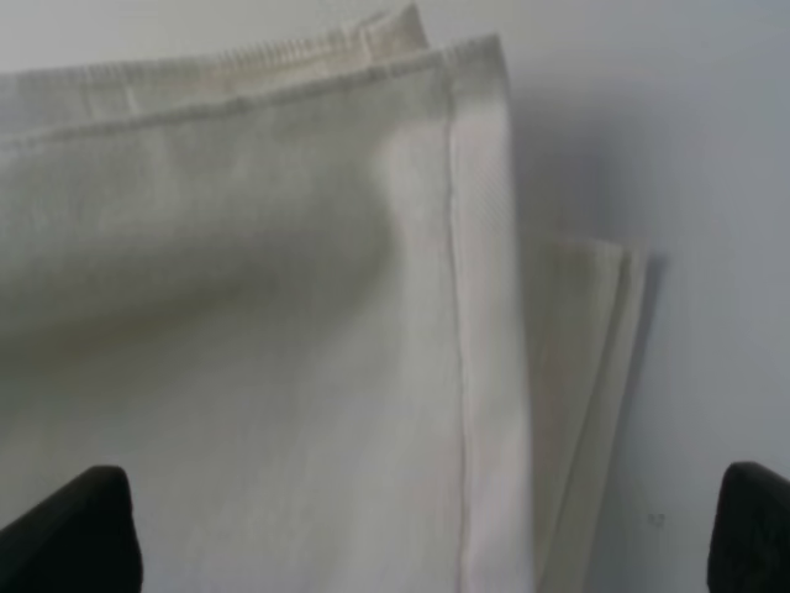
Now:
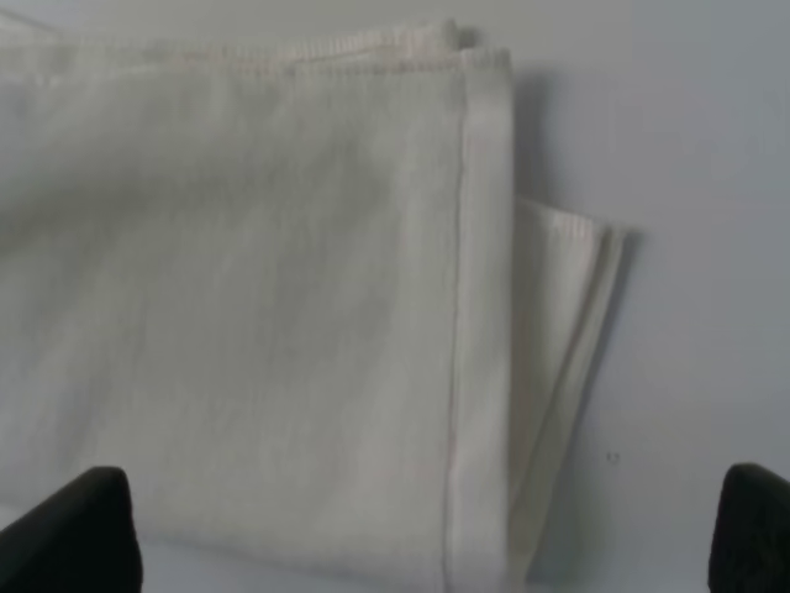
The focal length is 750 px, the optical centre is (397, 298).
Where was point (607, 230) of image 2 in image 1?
[625, 256]
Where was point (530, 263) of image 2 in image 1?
[540, 300]
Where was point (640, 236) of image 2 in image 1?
[662, 262]
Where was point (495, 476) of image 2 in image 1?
[519, 557]
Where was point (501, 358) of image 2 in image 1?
[515, 413]
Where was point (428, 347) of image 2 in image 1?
[429, 405]
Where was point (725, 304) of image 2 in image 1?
[775, 333]
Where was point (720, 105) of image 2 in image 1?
[740, 111]
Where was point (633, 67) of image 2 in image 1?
[638, 79]
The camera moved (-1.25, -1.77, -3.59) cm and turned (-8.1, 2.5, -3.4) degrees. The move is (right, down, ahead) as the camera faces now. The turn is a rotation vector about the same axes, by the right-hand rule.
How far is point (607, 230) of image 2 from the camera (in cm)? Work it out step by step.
Match in image 1: (625, 256)
Lens distortion: small
Corrected for the turn = (625, 256) rotated by (8.1, -2.5, 3.4) degrees = (598, 162)
Shift in y = 162 − 230 = -68 px
Pixels from centre = 162 − 298 = -136 px
Depth = (focal length × move down − pixels from centre × move ahead) / shift = (750 × (-1.77) − (-136) × (-3.59)) / (-68) = (-1327.5 − 488.24) / (-68) = -1815.74 / (-68) = 26.7 cm
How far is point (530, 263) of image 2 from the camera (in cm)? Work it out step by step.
Match in image 1: (540, 300)
Lens distortion: small
Corrected for the turn = (540, 300) rotated by (8.1, -2.5, 3.4) degrees = (510, 201)
Shift in y = 201 − 263 = -62 px
Pixels from centre = 201 − 298 = -97 px
Depth = (focal length × move down − pixels from centre × move ahead) / shift = (750 × (-1.77) − (-97) × (-3.59)) / (-62) = (-1327.5 − 348.23) / (-62) = -1675.73 / (-62) = 27.0 cm
